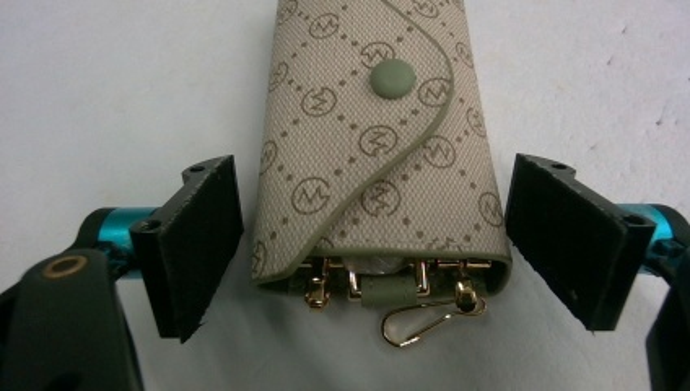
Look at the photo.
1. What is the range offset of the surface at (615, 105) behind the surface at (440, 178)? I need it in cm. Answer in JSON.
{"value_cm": 4.1}
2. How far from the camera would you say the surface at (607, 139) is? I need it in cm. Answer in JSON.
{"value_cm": 11.4}
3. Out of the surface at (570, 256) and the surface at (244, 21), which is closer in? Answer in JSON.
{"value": "surface at (570, 256)"}
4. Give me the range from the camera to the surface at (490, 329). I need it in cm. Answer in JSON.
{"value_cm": 9.0}
